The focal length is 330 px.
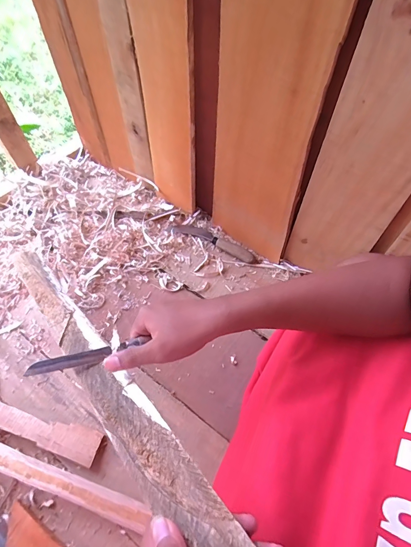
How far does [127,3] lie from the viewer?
0.479 m

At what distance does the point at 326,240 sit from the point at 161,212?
0.373 meters

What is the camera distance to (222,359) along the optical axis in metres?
0.594

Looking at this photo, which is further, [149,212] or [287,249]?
[149,212]

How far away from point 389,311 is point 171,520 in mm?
299

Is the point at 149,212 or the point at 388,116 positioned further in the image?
the point at 149,212

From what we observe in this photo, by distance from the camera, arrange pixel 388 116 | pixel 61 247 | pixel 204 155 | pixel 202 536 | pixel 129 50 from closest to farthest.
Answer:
pixel 202 536 < pixel 388 116 < pixel 129 50 < pixel 204 155 < pixel 61 247

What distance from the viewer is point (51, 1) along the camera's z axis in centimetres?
56.6

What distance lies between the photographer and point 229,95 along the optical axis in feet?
1.584

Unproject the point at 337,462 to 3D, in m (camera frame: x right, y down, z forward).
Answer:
(0.135, 0.194, 0.339)

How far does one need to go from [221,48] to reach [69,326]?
0.426m

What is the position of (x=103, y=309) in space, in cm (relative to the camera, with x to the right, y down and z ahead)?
(-20.0, 7.0, 63.9)

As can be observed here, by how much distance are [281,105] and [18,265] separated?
0.483 metres

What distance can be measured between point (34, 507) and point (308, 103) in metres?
0.667

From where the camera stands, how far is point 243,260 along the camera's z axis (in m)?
0.693

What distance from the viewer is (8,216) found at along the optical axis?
74.7 cm

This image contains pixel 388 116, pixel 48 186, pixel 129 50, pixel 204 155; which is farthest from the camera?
pixel 48 186

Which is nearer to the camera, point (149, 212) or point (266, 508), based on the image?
point (266, 508)

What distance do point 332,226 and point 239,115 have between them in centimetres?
23.5

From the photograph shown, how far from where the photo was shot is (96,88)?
0.657m

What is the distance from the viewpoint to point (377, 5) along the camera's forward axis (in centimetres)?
31.2

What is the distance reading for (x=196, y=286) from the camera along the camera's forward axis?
0.666 metres

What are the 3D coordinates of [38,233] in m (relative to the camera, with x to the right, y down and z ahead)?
(-0.367, -0.088, 0.718)
